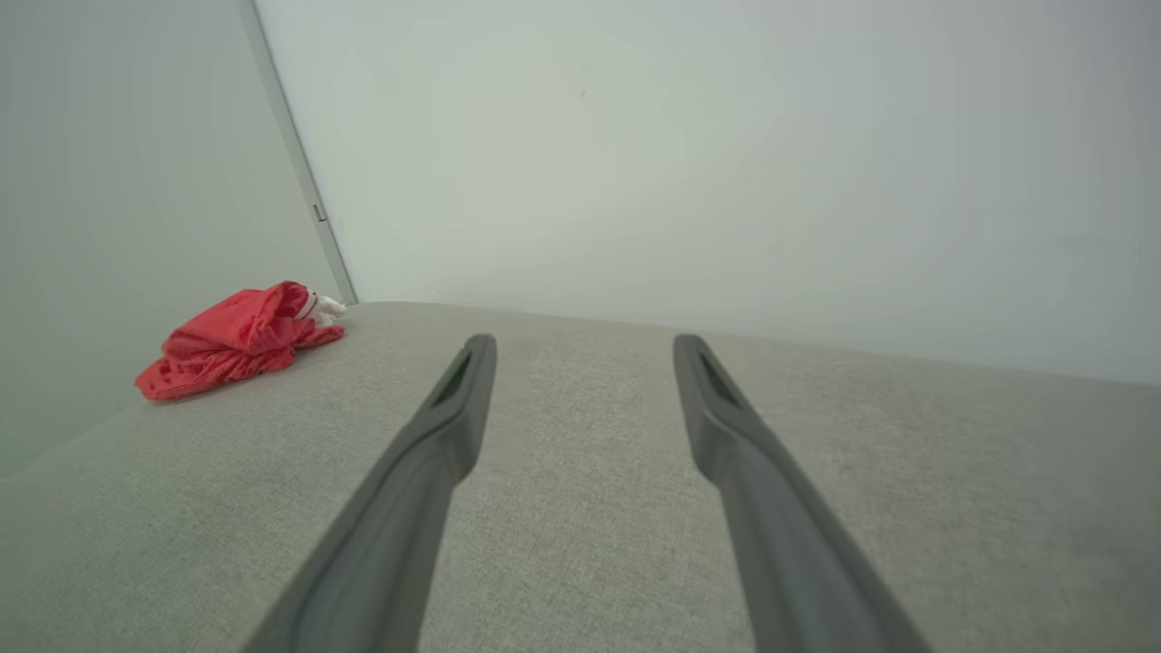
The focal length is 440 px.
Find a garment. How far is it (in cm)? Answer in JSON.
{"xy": [236, 343], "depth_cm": 43.5}
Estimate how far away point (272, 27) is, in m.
0.813
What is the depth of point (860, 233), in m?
0.513
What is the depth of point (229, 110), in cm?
78.0
